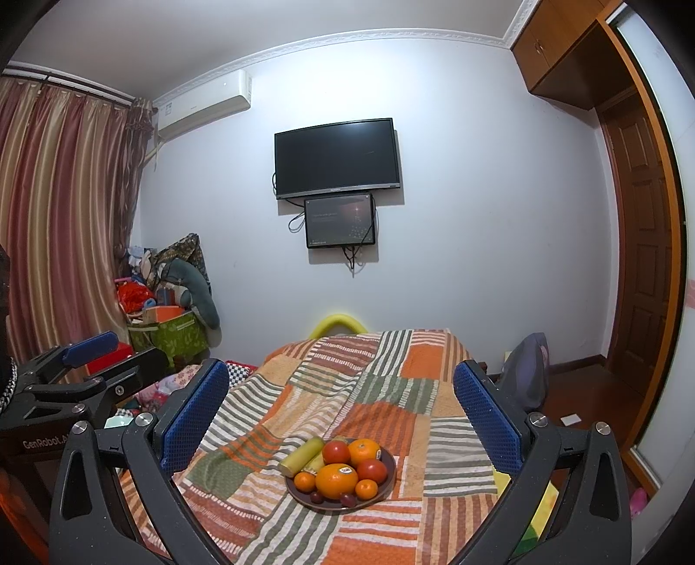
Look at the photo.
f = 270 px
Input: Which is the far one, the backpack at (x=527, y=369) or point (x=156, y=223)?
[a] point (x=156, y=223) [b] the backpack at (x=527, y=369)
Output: a
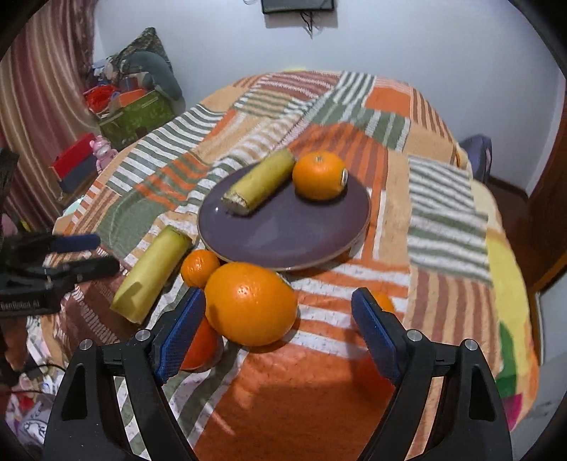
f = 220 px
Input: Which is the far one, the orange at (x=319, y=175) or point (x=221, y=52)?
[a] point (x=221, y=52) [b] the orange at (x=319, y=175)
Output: a
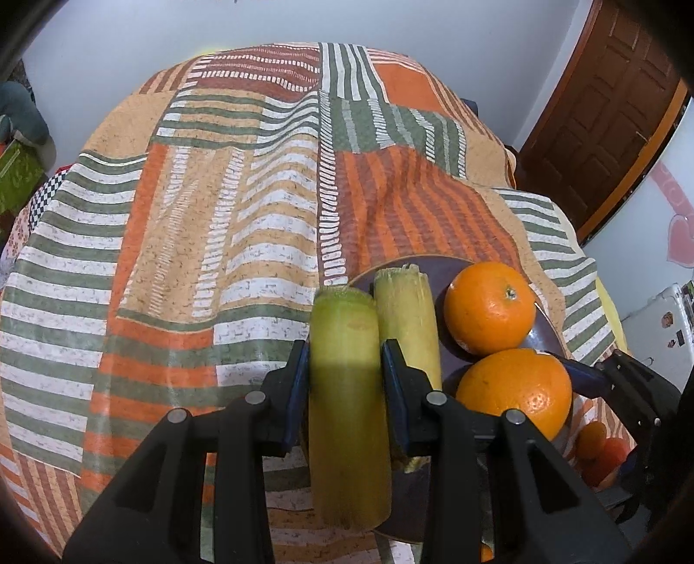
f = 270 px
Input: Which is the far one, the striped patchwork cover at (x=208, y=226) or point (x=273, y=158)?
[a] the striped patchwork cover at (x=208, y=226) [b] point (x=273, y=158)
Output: b
